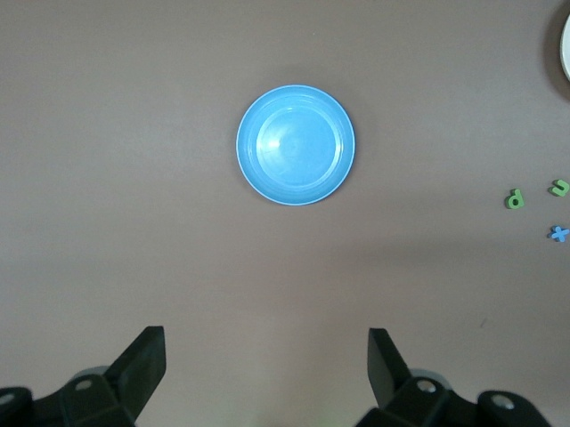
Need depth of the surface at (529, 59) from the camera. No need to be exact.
Roughly 57 centimetres.
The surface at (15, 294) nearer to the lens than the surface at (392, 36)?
No.
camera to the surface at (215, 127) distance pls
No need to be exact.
Roughly 61 centimetres.
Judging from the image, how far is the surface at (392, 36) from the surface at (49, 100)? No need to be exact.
Roughly 61 centimetres.
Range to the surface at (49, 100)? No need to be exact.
Roughly 61 centimetres.
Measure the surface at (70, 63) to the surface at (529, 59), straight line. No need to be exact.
Roughly 78 centimetres.
